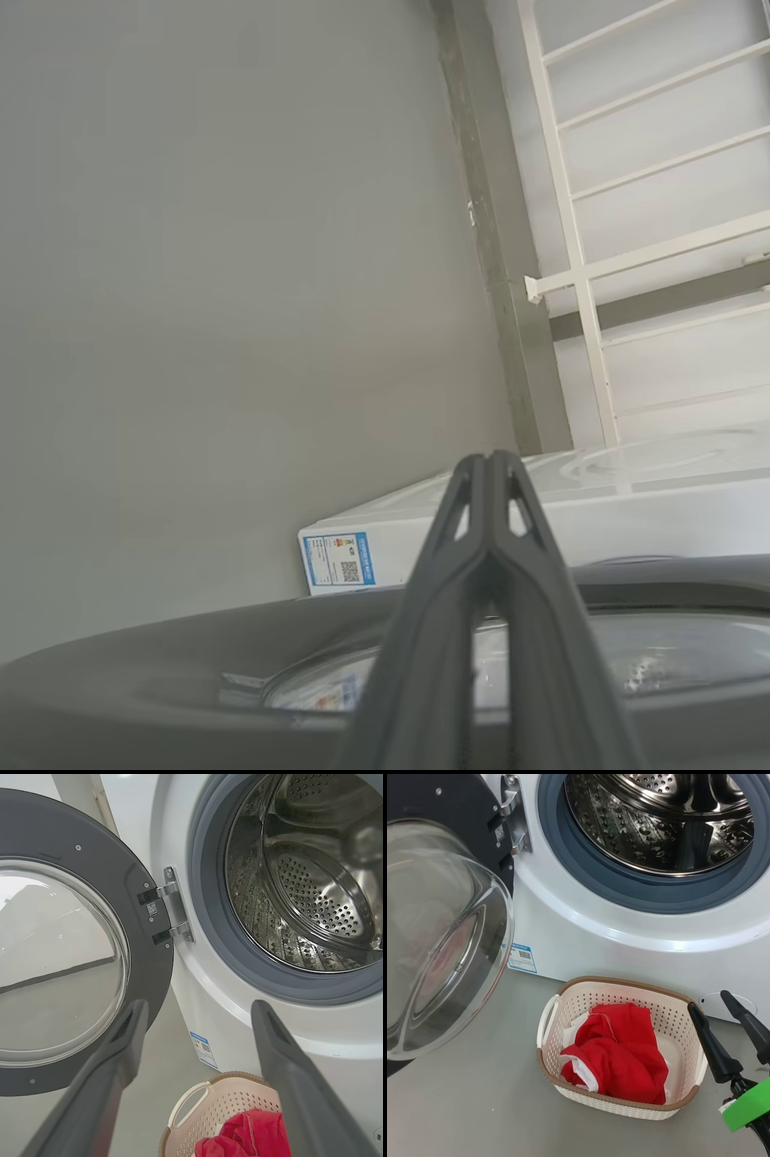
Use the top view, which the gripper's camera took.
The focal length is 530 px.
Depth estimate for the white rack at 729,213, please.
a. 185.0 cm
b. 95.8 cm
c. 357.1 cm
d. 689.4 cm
b
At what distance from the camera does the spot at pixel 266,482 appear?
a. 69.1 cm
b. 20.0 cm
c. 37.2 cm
a
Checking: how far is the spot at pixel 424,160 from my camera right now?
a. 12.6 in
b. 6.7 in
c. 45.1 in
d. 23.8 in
c
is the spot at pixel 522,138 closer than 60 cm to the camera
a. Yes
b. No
b
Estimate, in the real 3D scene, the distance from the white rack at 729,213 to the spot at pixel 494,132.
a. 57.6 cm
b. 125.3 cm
a
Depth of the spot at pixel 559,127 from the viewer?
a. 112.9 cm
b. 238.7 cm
a
